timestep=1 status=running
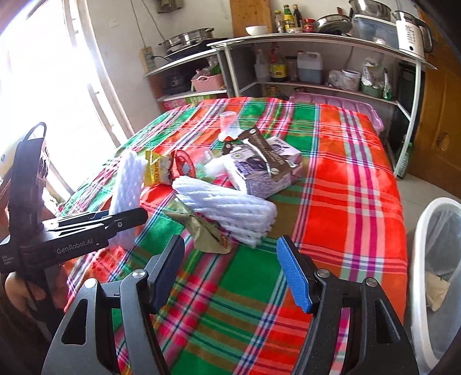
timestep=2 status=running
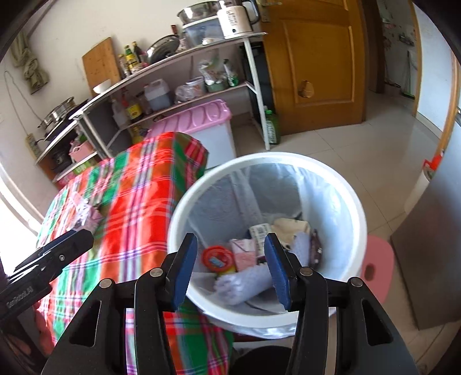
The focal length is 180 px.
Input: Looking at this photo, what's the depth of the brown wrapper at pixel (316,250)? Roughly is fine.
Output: It's roughly 229 mm from the lens.
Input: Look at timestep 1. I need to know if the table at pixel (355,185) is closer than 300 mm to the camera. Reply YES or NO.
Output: YES
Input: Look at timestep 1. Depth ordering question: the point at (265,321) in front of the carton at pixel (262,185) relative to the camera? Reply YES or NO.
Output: YES
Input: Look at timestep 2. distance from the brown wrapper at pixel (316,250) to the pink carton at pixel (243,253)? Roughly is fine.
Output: About 111 mm apart.
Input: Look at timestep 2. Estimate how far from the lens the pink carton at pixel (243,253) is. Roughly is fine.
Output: Maybe 263 mm.
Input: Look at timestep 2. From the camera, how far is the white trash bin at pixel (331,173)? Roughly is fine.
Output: Roughly 214 mm.
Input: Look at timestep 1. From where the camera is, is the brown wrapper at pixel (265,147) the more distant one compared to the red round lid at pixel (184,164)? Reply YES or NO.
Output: NO
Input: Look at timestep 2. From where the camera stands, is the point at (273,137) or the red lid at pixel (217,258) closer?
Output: Should be the red lid at pixel (217,258).
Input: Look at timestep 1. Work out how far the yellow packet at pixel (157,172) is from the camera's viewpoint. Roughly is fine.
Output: Close to 226 mm.
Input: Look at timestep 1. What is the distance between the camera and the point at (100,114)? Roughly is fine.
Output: Looks like 958 mm.
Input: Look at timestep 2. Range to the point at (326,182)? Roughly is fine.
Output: It's about 226 mm away.
